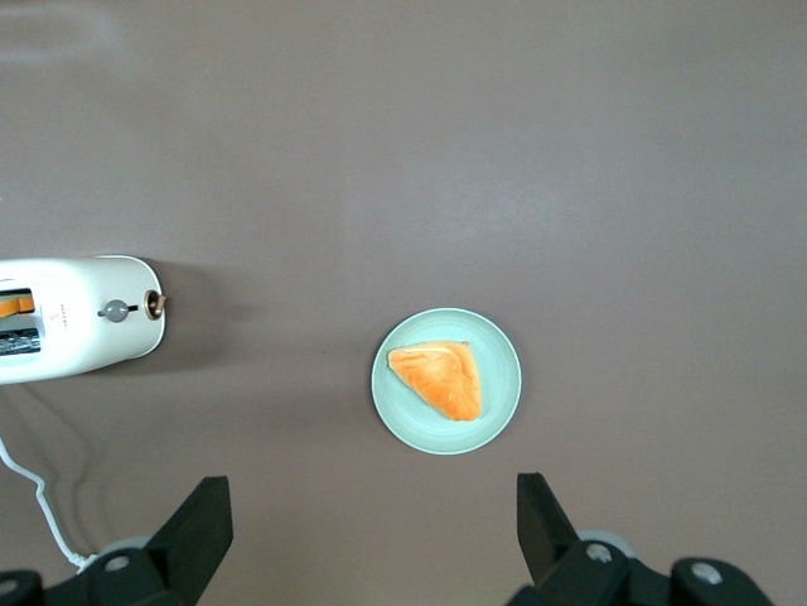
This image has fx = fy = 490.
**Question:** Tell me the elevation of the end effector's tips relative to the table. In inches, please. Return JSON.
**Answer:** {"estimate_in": 19.9}

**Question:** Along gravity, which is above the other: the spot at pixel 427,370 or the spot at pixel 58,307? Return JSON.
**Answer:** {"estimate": "spot at pixel 58,307"}

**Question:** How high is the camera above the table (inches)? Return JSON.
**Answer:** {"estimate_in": 25.9}

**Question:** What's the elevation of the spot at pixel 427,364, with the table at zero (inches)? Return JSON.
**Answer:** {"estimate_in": 1.3}

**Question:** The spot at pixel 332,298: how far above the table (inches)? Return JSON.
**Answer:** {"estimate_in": 0.0}

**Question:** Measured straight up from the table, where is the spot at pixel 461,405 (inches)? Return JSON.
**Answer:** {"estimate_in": 1.1}

